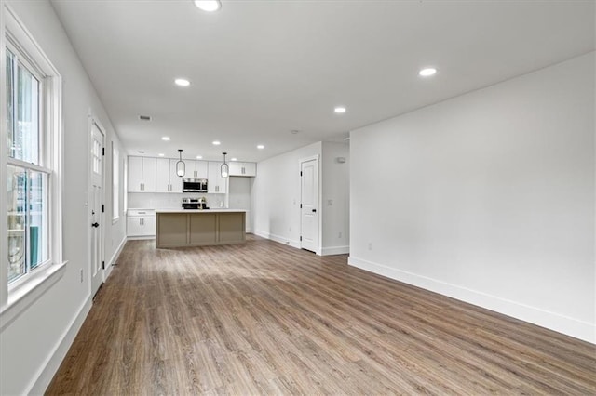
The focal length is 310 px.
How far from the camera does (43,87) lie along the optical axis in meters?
2.23

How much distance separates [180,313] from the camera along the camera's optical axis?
10.8 ft

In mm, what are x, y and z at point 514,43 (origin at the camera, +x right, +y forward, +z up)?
(1795, 2555, 1285)

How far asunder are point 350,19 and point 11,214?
2500 mm

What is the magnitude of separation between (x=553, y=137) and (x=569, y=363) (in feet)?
6.55

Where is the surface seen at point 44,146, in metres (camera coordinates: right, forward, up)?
(-1.83, 2.22, 0.37)

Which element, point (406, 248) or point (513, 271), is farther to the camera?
point (406, 248)

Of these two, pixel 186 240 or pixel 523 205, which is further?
pixel 186 240

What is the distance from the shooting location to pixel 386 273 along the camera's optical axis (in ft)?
16.2

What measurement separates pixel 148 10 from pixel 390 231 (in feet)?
13.6

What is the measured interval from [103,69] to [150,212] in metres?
6.85

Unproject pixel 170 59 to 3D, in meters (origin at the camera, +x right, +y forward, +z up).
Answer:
(-1.20, 2.90, 1.30)

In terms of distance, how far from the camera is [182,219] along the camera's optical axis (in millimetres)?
7816

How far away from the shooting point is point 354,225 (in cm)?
577

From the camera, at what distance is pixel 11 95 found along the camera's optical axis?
175cm

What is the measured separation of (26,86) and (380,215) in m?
4.53

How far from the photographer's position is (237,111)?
4523 millimetres

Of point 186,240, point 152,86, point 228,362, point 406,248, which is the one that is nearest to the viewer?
point 228,362

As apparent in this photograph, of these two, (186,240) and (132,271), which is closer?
(132,271)

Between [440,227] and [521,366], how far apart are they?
2.01 meters

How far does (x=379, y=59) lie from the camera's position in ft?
9.45

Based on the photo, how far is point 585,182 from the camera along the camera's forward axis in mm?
2770

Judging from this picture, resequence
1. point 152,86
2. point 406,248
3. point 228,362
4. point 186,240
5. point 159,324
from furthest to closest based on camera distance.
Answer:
point 186,240, point 406,248, point 152,86, point 159,324, point 228,362
